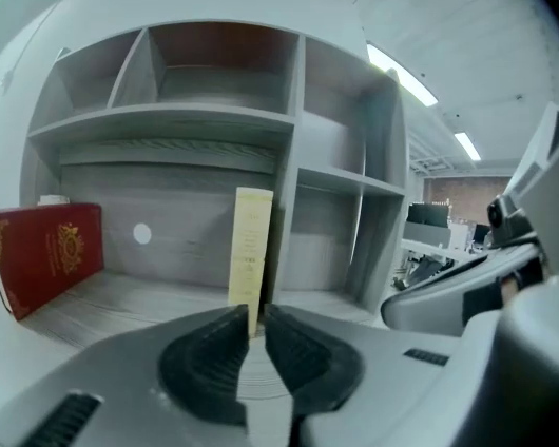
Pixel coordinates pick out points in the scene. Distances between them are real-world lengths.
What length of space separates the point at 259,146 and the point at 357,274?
39.6cm

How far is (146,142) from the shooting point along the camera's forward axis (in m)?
0.247

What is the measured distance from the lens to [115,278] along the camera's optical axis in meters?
0.247

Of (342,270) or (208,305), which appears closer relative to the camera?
(208,305)

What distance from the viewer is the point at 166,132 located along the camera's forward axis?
23.1 centimetres

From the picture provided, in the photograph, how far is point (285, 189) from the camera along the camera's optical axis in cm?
23.6

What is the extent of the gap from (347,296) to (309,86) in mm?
560

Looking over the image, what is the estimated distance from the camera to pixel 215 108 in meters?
0.182

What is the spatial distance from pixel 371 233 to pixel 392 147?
0.693 ft

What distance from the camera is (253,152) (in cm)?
31.4

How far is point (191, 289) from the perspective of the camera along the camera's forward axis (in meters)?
0.310

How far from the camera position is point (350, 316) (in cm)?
30.5

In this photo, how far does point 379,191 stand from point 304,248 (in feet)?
0.701

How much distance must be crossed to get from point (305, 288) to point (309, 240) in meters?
0.129

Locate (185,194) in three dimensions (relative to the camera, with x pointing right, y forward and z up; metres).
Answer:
(-0.204, 0.308, 0.065)

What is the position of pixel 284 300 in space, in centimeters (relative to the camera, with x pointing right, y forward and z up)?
(1.3, 34.1, -17.6)

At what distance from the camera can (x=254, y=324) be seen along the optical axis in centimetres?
21.8

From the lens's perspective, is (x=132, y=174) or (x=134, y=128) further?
(x=132, y=174)

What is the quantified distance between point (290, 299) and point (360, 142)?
0.451 meters

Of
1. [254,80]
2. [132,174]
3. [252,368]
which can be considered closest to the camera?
[252,368]

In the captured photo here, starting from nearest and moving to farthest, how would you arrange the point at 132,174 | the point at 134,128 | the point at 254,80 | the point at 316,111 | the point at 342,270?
the point at 134,128 < the point at 132,174 < the point at 254,80 < the point at 316,111 < the point at 342,270

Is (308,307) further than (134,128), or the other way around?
(308,307)

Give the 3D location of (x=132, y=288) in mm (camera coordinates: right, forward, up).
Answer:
(-312, 242, -140)
